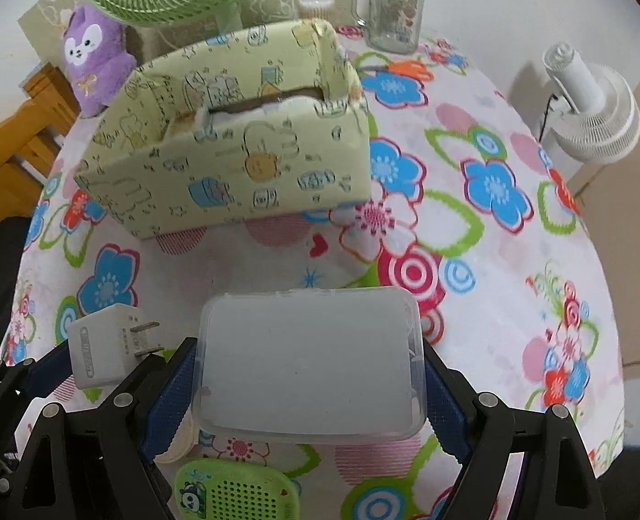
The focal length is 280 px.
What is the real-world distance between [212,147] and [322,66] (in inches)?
6.26

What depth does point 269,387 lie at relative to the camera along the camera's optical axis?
3.47 inches

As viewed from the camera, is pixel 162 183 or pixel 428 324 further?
pixel 428 324

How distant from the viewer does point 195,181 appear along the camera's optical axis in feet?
0.52

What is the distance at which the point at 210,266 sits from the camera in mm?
207

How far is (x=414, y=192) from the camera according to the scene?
0.22 m

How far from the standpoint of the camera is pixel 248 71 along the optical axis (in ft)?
0.73

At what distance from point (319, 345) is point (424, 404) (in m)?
0.04

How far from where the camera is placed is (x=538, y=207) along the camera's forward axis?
0.709 ft

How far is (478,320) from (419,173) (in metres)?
0.13

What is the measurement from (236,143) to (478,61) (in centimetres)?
65.7

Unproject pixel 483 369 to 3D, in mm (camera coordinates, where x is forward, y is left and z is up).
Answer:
(167, -119, -77)

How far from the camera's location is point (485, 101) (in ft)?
0.92

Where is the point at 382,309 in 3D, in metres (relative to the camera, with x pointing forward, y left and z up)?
(0.100, -0.023, -0.018)

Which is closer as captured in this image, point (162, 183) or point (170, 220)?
point (162, 183)

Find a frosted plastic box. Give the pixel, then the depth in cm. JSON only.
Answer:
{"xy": [310, 364], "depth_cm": 9.1}

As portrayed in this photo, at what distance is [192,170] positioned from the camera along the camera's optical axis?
0.493 feet
